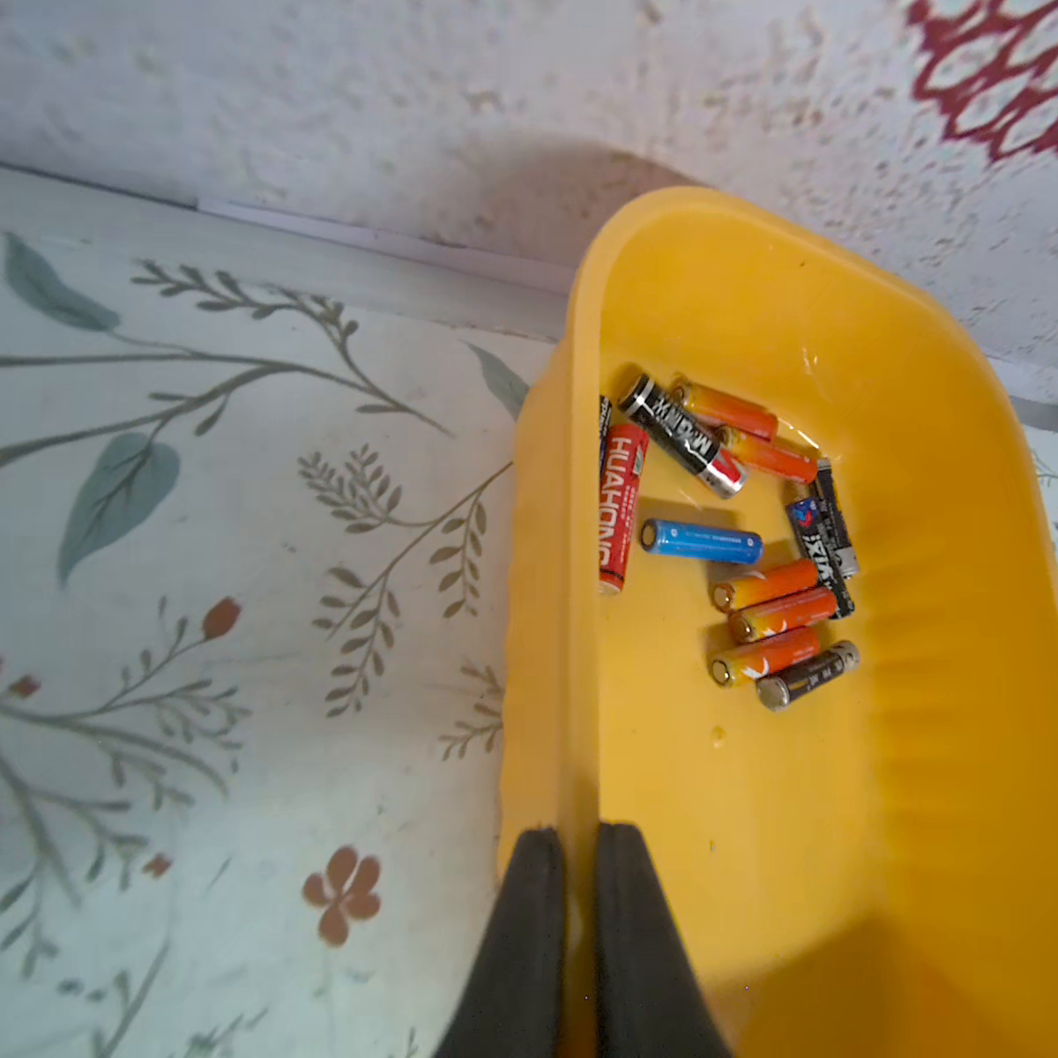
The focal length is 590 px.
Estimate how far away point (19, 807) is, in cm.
10.6
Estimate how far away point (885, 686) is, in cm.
20.9
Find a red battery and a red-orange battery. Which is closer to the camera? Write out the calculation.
Red battery: at (626, 438), depth ~ 17.4 cm
Red-orange battery: at (808, 607), depth ~ 19.6 cm
Comparison: 17.4 < 19.6
Closer: red battery
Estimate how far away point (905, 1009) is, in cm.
18.4
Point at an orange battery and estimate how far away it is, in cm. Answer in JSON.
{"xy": [749, 663], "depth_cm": 18.1}
